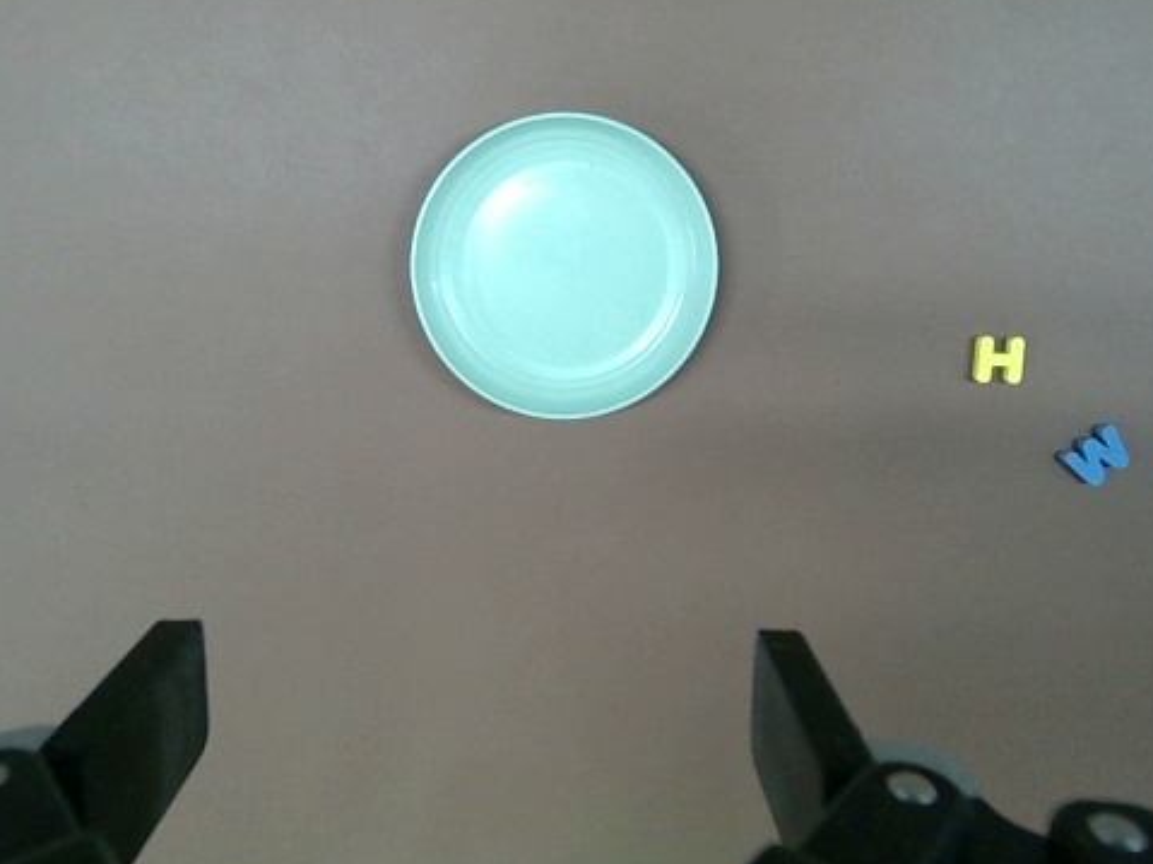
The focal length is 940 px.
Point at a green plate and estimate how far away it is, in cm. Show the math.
Location: (566, 263)
Endpoints: (410, 267), (718, 267)
Apparent span = 718 - 410 = 308 px
True span ≈ 20.1 cm
Distance from the camera = focal length · true span / apparent span = 940 · 20.1 / 308 = 61.3 cm
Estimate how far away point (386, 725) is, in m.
0.682
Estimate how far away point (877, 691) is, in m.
0.662
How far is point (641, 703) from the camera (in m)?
0.671
